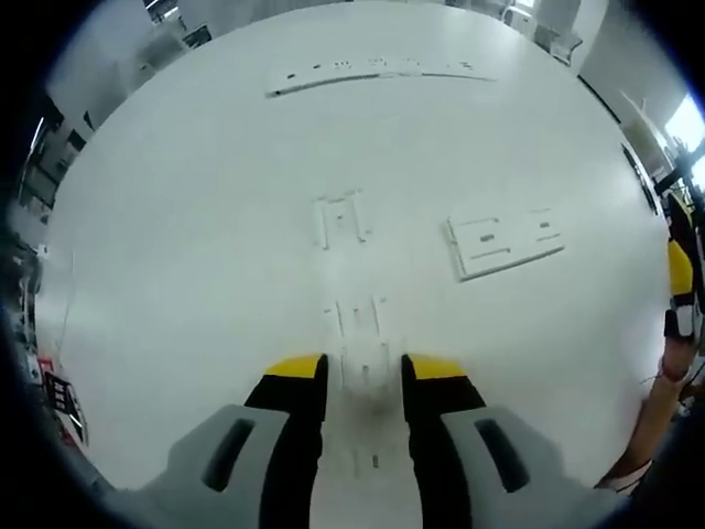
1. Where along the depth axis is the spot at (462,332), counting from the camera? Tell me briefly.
Estimated at 12.8 centimetres.
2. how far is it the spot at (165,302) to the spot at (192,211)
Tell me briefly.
About 9.5 centimetres apart.
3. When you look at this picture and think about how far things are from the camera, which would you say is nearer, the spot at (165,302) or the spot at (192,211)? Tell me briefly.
The spot at (165,302) is nearer the lens.
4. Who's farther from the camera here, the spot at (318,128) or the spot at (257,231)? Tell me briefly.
It's the spot at (318,128).
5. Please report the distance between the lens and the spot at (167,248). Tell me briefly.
The depth is 17.4 centimetres.
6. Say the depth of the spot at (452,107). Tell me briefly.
It's roughly 18.8 centimetres from the lens.
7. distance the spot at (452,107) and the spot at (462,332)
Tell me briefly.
I'd say 21.2 centimetres.
